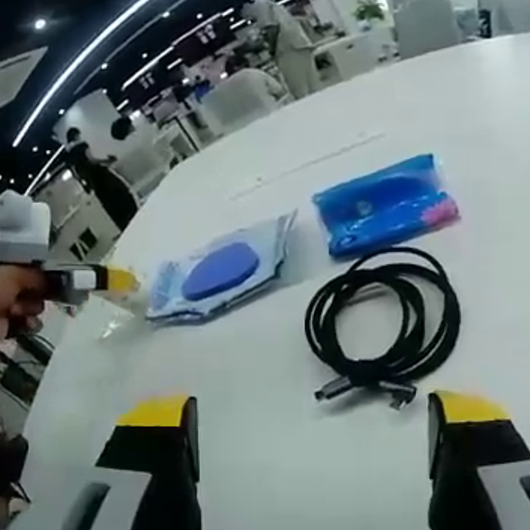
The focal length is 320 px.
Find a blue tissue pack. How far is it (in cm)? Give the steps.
Pixel: (370, 213)
Opposite edges: (325, 229), (440, 187)
Apparent size = √((440 - 325)² + (229 - 187)²) = 122 px
Real size ≈ 12.0 cm
Distance = focal length × real size / apparent size = 320 × 12.0 / 122 = 31.5 cm
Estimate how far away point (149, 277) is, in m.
0.483
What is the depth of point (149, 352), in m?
0.336
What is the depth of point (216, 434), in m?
0.217
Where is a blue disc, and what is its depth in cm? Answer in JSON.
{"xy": [230, 266], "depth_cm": 35.8}
